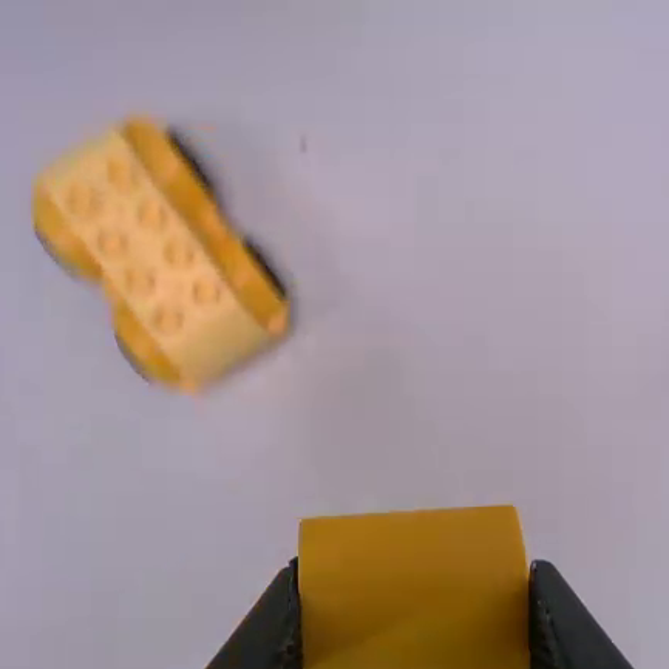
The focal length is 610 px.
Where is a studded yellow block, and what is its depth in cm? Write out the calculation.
Location: (127, 215)
Edges: (79, 150), (232, 365)
Span in pixels = √((232 - 79)² + (365 - 150)²) = 264 px
Actual span ≈ 8.7 cm
Depth = focal length · actual span / span in pixels = 610 · 8.7 / 264 = 20.1 cm
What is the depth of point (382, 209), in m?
0.248
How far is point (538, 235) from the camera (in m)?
0.256
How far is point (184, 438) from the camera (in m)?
0.246
